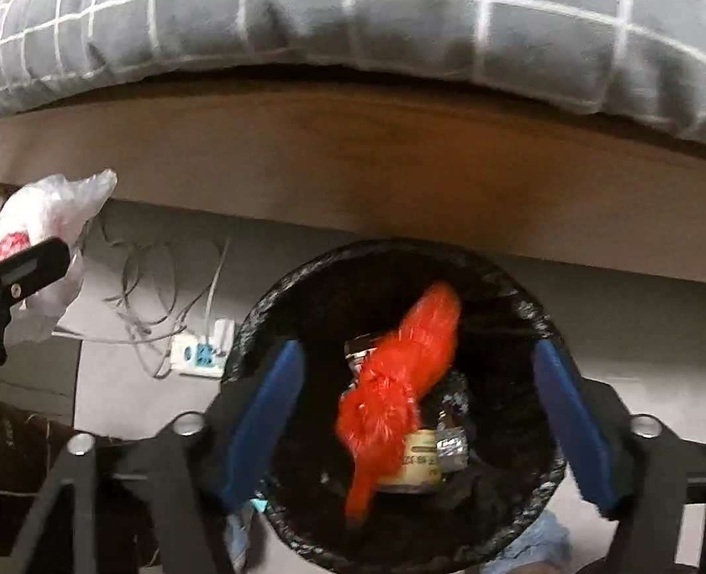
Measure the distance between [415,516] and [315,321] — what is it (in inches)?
8.42

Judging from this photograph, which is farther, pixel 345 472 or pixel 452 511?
pixel 345 472

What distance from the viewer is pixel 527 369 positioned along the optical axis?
320 millimetres

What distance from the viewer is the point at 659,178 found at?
170 mm

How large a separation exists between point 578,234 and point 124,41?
0.31 meters

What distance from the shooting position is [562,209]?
0.23 metres

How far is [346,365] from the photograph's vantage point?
1.575 ft

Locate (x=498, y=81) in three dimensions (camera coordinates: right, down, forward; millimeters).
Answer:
(53, -77, 131)

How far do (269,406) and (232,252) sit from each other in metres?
0.59

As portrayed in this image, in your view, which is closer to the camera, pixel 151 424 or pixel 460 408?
pixel 460 408

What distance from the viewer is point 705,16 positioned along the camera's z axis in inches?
3.13

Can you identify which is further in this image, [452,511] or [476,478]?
[476,478]

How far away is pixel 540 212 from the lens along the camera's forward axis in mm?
244

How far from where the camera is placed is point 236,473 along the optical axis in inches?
2.89

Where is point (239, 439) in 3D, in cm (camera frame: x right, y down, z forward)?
(-2.4, 3.2, 7.8)

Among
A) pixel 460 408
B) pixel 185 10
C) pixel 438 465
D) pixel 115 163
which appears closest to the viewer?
pixel 185 10

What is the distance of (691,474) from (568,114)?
0.16 m

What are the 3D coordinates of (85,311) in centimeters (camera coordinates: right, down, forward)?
(-53.7, 6.3, 68.4)

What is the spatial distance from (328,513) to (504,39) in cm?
36.3

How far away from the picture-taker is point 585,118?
0.511ft

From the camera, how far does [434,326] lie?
0.34 meters

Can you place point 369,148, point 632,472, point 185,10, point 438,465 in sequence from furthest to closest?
1. point 438,465
2. point 369,148
3. point 185,10
4. point 632,472

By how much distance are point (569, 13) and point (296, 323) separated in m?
0.33
